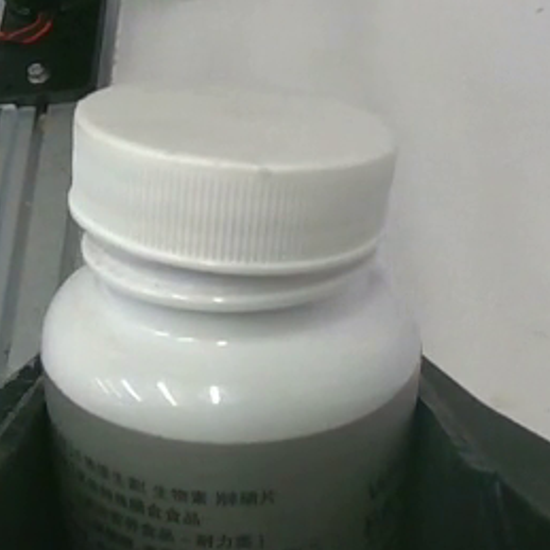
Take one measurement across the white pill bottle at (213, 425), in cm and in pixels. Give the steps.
True size ~ 4.4 cm
Edges: (53, 420), (407, 433)
Apparent size = sqrt((407 - 53)**2 + (433 - 420)**2) = 354 px
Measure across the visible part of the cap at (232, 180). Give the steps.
True size ~ 3.7 cm
Edges: (72, 170), (390, 190)
Apparent size = sqrt((390 - 72)**2 + (190 - 170)**2) = 319 px
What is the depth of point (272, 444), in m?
0.09
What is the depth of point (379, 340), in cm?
9.9
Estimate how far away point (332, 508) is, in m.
0.10
